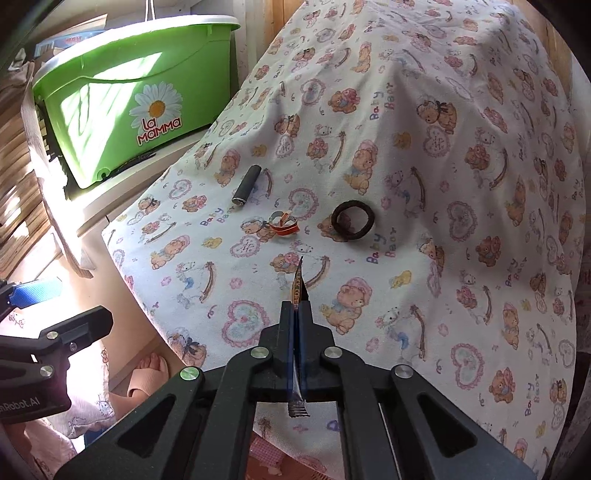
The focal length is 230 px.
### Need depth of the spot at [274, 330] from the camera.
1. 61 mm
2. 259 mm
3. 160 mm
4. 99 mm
4

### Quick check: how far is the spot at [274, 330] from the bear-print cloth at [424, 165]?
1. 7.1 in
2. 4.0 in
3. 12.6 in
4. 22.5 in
1

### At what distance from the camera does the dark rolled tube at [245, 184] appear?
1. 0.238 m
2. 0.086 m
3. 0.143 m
1

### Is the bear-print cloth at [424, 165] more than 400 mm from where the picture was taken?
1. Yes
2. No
2

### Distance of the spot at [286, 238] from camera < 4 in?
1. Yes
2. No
2

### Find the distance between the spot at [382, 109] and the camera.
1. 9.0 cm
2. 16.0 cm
2

